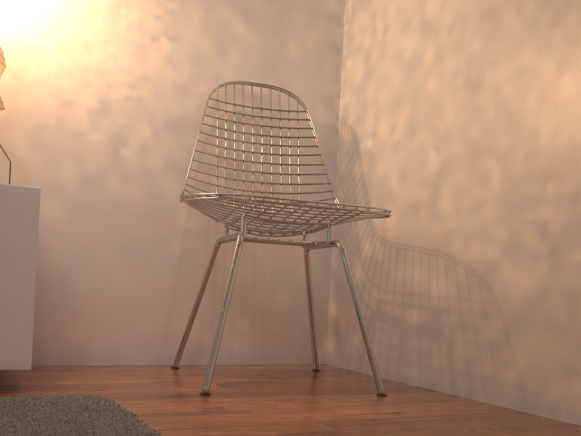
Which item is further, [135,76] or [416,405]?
[135,76]

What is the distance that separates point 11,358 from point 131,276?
24.3 inches

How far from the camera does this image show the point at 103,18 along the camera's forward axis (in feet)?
6.28

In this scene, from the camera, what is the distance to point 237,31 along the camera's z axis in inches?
83.7

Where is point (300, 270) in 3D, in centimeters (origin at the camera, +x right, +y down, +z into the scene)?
(3, 18, 218)

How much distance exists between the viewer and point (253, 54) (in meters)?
2.15

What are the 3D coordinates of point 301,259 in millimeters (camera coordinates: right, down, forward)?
(37, 141, 2181)

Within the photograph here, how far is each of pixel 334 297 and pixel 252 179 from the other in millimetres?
522

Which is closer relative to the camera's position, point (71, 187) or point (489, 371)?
point (489, 371)

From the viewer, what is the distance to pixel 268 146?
2150mm

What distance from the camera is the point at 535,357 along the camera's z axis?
4.79ft

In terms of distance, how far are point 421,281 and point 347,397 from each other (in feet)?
1.52

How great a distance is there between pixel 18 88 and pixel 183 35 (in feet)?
1.74

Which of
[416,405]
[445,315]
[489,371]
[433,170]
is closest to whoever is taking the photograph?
[416,405]

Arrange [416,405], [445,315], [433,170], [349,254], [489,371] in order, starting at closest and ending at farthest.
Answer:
1. [416,405]
2. [489,371]
3. [445,315]
4. [433,170]
5. [349,254]

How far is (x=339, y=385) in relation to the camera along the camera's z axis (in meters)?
1.71

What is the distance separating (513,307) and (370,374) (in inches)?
23.4

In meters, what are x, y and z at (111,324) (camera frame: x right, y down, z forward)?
(-0.53, 0.31, 1.85)

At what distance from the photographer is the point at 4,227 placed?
131 centimetres

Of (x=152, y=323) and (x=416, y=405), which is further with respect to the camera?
(x=152, y=323)

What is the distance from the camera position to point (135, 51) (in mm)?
1954

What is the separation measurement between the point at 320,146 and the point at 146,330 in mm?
867

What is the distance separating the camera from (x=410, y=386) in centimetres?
178
